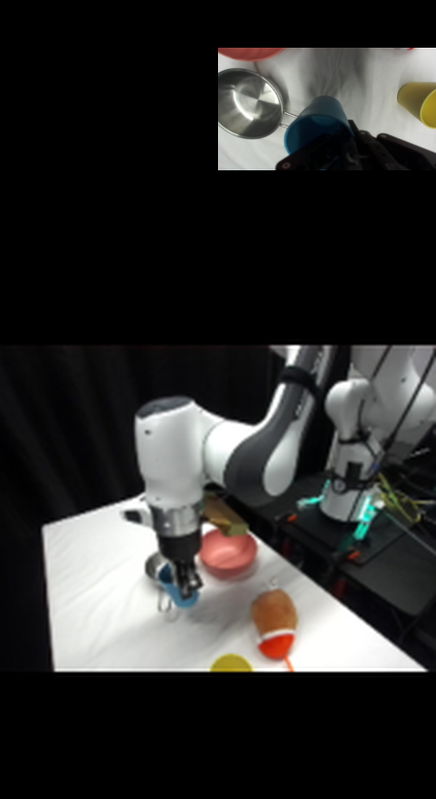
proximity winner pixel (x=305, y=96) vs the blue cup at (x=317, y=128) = The blue cup at (x=317, y=128).
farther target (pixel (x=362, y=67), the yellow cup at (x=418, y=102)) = Pixel (x=362, y=67).
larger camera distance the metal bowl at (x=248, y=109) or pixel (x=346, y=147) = The metal bowl at (x=248, y=109).
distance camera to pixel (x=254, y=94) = 25.4 centimeters.
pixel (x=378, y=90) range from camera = 26.2 centimeters.
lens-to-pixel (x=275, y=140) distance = 29.8 centimeters.
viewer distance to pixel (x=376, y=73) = 24.9 centimeters.
